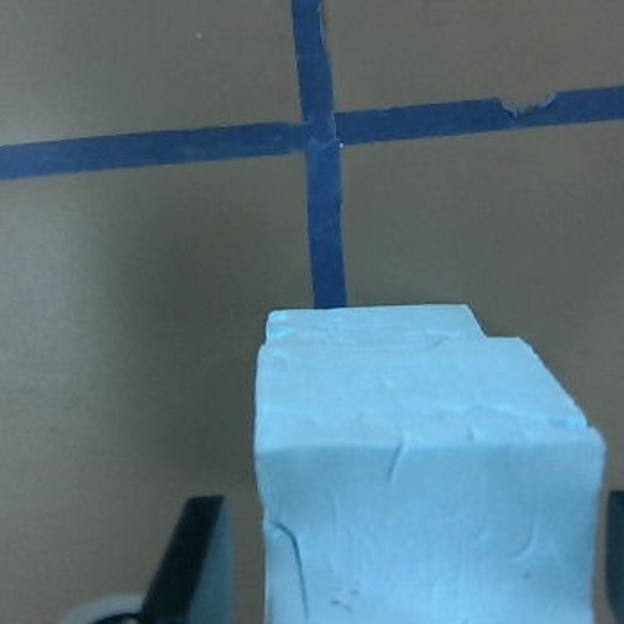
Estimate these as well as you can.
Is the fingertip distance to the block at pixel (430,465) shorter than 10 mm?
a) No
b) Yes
a)
